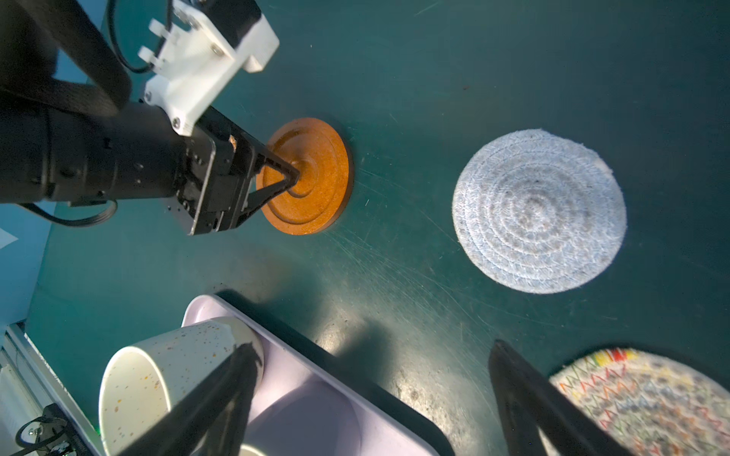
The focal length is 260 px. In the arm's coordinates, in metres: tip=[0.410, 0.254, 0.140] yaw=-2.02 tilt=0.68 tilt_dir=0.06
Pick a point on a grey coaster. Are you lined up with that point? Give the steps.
Grey coaster: pixel (539, 211)
Spot straight below the gripper: (419, 294)
Error right in the image ~ 0.087 m
Error up in the image ~ 0.059 m
Image right, in the arm's axes = (cos(yaw), sin(yaw)) = (cos(-2.02), sin(-2.02)) = (-0.434, -0.901)
Image up, in the arm's axes = (-sin(yaw), cos(yaw)) = (0.901, -0.434)
Move = error right * image right + error up * image up = 0.087 * (-0.434, -0.901) + 0.059 * (0.901, -0.434) = (0.015, -0.104) m
Target = tip + move = (0.410, 0.254) + (0.015, -0.104) = (0.425, 0.150) m
Distance to move = sqrt(0.015**2 + (-0.104)**2) = 0.105 m
Lined up (within 0.02 m)? 0.105 >= 0.02, so no
